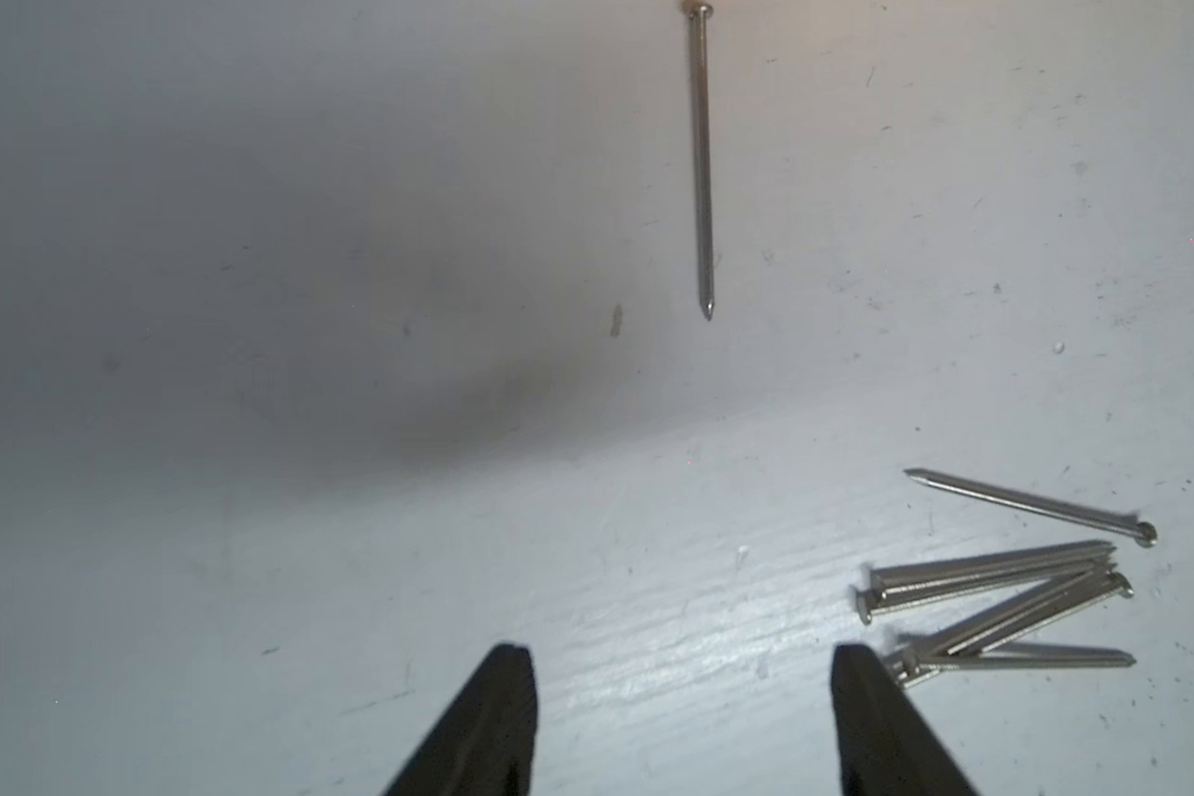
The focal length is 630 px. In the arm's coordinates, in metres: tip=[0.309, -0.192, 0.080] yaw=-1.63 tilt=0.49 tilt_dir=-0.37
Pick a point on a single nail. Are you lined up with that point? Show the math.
Single nail: at (703, 156)
Going straight down, the gripper lands at: (649, 521)
Offset right in the image ≈ 0.015 m
Offset up in the image ≈ 0.090 m
Image right, in the arm's axes = (cos(yaw), sin(yaw)) = (cos(-1.63), sin(-1.63)) = (-0.059, -0.998)
Image up, in the arm's axes = (-sin(yaw), cos(yaw)) = (0.998, -0.059)
Move = offset right · image right + offset up · image up = 0.015 · (-0.059, -0.998) + 0.090 · (0.998, -0.059) = (0.089, -0.020) m
Goal = tip + move = (0.309, -0.192) + (0.089, -0.020) = (0.398, -0.212) m
Distance to move = √(0.089² + (-0.020)²) = 0.091 m
Lined up (within 0.02 m)? 0.091 ≥ 0.02, so no
